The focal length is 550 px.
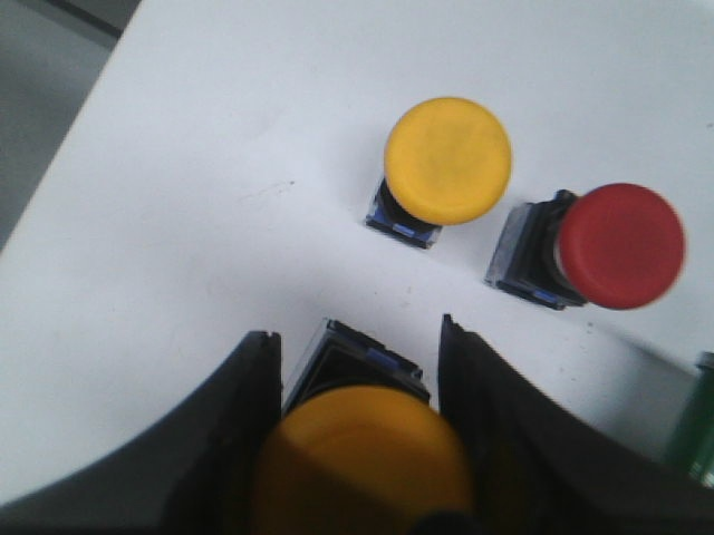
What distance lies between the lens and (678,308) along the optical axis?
9.48 inches

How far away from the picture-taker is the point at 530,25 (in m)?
0.245

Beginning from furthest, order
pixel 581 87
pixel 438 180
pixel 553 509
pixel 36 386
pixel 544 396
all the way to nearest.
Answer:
pixel 581 87
pixel 36 386
pixel 438 180
pixel 544 396
pixel 553 509

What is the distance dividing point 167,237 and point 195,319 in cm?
3.6

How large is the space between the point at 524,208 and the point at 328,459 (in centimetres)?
15.2

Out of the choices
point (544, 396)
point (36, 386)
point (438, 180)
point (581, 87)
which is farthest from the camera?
point (581, 87)

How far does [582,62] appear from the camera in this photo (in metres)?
0.246

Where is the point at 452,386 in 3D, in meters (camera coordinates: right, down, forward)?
(0.021, 0.032, 0.121)

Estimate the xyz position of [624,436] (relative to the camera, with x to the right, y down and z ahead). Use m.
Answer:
(0.113, 0.082, 0.235)

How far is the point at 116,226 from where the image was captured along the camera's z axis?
0.746ft

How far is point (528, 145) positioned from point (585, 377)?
4.06 inches

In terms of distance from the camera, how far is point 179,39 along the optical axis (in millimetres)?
234

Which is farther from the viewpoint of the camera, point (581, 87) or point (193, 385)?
point (581, 87)

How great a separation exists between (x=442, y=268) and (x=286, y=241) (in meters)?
0.068

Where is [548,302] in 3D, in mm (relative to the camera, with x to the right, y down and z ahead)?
(76, 24, 220)

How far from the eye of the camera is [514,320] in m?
0.236

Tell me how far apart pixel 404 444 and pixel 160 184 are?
171 millimetres

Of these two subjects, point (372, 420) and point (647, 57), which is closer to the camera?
point (372, 420)

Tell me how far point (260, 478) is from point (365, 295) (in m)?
0.135

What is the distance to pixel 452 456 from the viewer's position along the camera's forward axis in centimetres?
10.0

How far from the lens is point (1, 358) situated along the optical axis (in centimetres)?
22.0

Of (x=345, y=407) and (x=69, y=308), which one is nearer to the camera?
(x=345, y=407)

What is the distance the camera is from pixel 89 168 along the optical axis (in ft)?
0.748
